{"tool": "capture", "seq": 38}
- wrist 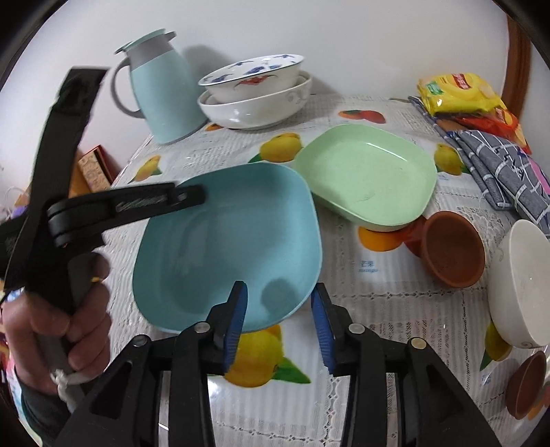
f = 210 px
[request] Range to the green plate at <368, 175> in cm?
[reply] ~22.1 centimetres
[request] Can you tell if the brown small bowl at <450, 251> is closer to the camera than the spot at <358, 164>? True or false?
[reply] true
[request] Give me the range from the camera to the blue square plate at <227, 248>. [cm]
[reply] ~17.3 centimetres
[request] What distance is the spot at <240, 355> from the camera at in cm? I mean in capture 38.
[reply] ~14.3 centimetres
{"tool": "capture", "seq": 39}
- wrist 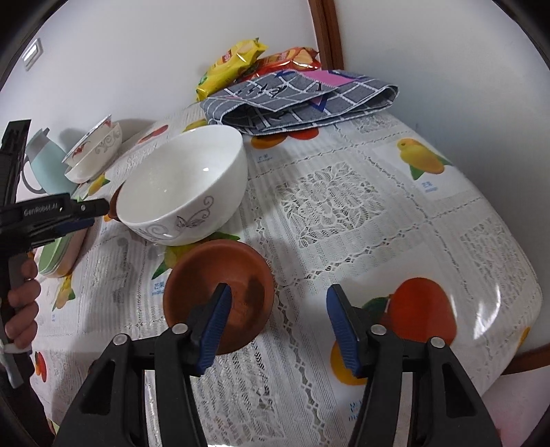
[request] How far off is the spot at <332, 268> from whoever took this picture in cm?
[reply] ~13.5 centimetres
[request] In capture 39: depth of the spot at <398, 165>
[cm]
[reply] ~17.0 centimetres
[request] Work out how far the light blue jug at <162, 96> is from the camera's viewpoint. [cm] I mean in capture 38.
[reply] ~27.6 centimetres
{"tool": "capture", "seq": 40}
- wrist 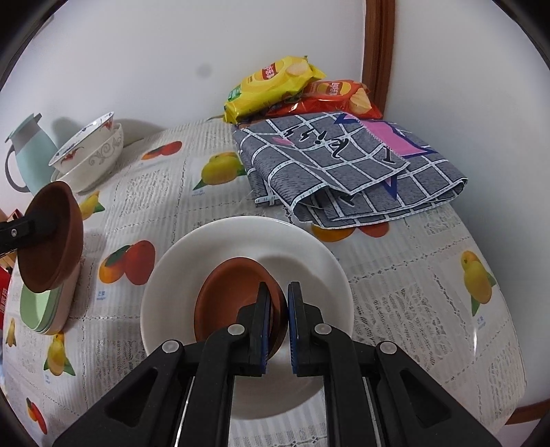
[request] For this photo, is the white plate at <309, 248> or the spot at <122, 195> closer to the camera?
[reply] the white plate at <309, 248>
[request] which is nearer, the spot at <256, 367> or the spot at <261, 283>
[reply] the spot at <256, 367>
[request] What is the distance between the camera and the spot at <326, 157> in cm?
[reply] ~22.3 centimetres
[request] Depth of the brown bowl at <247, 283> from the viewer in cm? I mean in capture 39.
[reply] ~12.8 centimetres
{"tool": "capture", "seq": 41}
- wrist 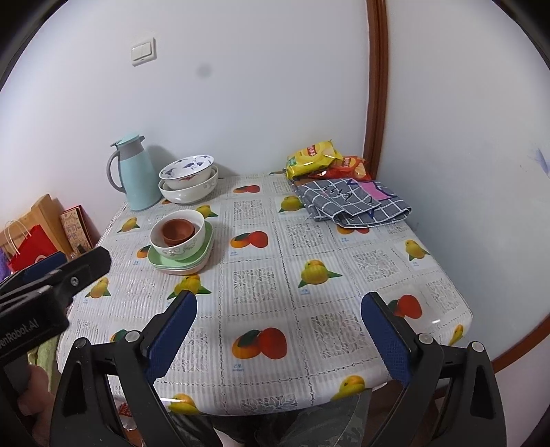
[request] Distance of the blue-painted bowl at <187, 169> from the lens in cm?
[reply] ~64.9 centimetres
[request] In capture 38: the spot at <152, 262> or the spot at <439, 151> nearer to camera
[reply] the spot at <152, 262>
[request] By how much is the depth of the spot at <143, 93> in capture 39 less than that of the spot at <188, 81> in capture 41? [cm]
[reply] 11.5 centimetres
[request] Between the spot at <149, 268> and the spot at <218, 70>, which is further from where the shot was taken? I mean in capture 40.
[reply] the spot at <218, 70>
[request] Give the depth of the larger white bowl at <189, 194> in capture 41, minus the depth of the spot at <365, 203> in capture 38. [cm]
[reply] 34.0 centimetres
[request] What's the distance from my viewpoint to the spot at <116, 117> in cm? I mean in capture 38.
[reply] ~41.6 centimetres
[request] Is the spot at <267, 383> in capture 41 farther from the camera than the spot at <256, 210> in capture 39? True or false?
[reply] true
